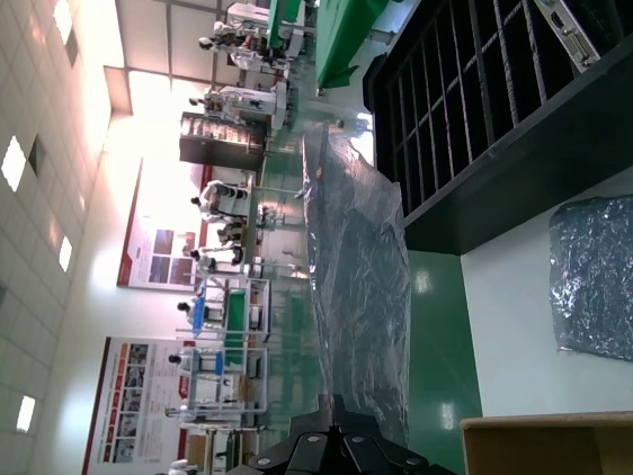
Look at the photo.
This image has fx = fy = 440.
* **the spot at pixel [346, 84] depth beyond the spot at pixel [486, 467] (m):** 1.57
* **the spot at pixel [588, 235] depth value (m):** 0.48
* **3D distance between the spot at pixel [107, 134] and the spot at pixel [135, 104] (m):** 0.85
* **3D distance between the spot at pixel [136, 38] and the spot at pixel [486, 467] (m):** 8.98
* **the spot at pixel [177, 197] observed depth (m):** 8.65
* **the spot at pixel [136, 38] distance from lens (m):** 7.85
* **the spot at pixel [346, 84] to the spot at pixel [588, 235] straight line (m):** 1.66
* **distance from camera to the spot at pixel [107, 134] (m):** 8.83
